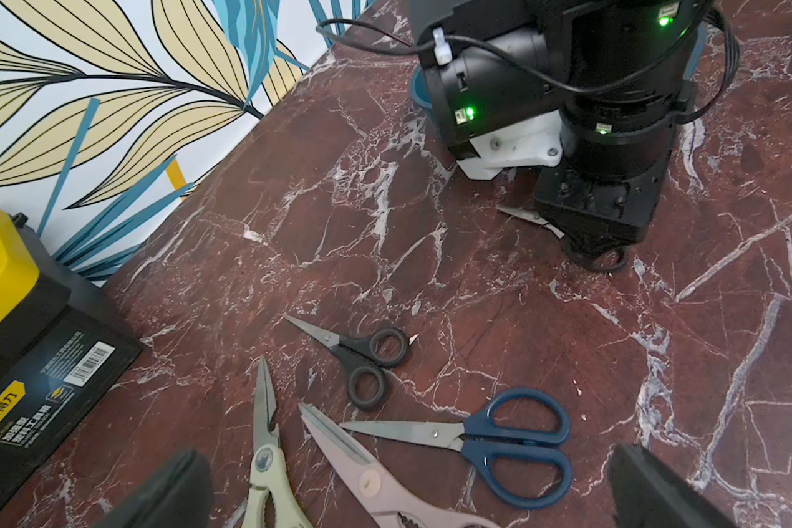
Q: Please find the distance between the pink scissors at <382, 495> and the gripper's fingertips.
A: 22.7 centimetres
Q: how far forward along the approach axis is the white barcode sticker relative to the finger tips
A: 24.9 centimetres
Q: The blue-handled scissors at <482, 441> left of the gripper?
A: no
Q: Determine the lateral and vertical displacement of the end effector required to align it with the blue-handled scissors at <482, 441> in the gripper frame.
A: right 5.0 centimetres and down 16.7 centimetres
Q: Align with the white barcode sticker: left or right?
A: left
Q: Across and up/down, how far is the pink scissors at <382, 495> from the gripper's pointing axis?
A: left 1.8 centimetres and down 19.6 centimetres
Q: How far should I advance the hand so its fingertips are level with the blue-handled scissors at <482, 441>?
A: 13.2 centimetres
